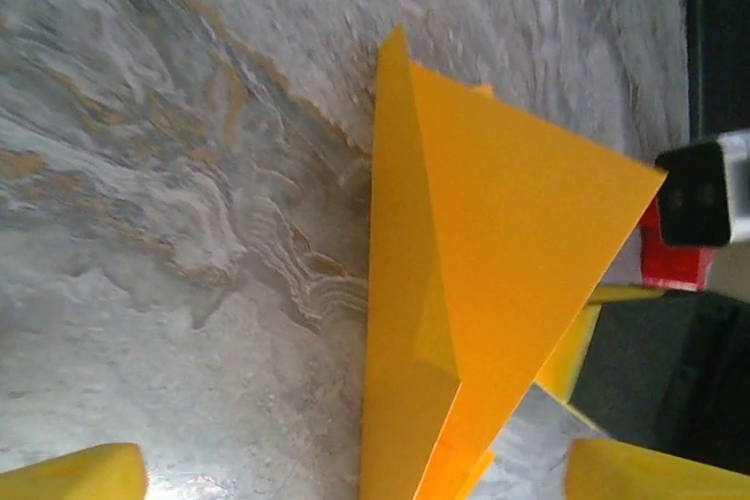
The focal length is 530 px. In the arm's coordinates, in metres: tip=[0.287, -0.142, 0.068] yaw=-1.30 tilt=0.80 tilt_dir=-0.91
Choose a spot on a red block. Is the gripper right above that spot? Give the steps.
Red block: pixel (674, 262)
Where the gripper would land: (200, 385)
Gap right in the picture ≈ 0.310 m
Gap up in the picture ≈ 0.001 m
Picture right, in the arm's axes = (cos(yaw), sin(yaw)) = (cos(-1.30), sin(-1.30)) = (0.267, -0.964)
Picture up, in the arm's axes = (-sin(yaw), cos(yaw)) = (0.964, 0.267)
Move = gap right × picture right + gap up × picture up = 0.310 × (0.267, -0.964) + 0.001 × (0.964, 0.267) = (0.084, -0.299) m
Goal = tip + move = (0.287, -0.142) + (0.084, -0.299) = (0.371, -0.441) m
Length of the move = √(0.084² + (-0.299)²) = 0.311 m
Lined up (within 0.02 m)? 0.311 ≥ 0.02, so no
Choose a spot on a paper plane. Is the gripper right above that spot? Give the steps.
Paper plane: pixel (472, 286)
Where the gripper would land: (200, 385)
Gap right in the picture ≈ 0.054 m
Gap up in the picture ≈ 0.025 m
Picture right, in the arm's axes = (cos(yaw), sin(yaw)) = (cos(-1.30), sin(-1.30)) = (0.267, -0.964)
Picture up, in the arm's axes = (-sin(yaw), cos(yaw)) = (0.964, 0.267)
Move = gap right × picture right + gap up × picture up = 0.054 × (0.267, -0.964) + 0.025 × (0.964, 0.267) = (0.039, -0.045) m
Goal = tip + move = (0.287, -0.142) + (0.039, -0.045) = (0.326, -0.187) m
Length of the move = √(0.039² + (-0.045)²) = 0.060 m
Lined up (within 0.02 m)? 0.060 ≥ 0.02, so no
